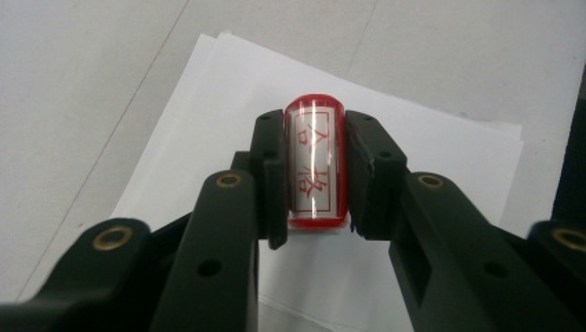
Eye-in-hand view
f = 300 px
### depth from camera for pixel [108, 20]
About 15.4 cm.

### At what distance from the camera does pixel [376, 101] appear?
About 14.3 cm.

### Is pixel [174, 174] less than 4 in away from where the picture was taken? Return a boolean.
False

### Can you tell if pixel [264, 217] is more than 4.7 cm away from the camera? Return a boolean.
True

